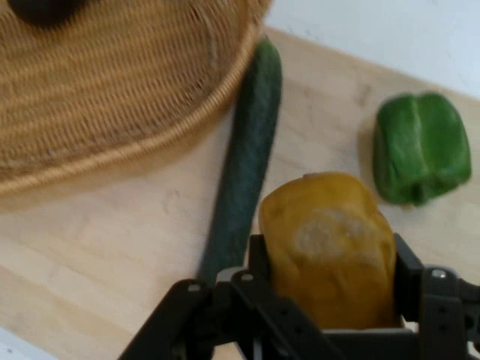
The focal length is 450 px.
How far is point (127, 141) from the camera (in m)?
0.416
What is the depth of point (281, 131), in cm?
41.3
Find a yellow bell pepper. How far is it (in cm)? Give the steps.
Pixel: (328, 236)
Edges: (268, 256), (394, 247)
Size in the image = √((394 − 268)² + (256 − 247)²) = 126 px
Real size ≈ 4.4 cm
Depth = focal length × real size ÷ size in the image = 450 × 4.4 ÷ 126 = 15.7 cm
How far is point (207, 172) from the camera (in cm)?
41.2
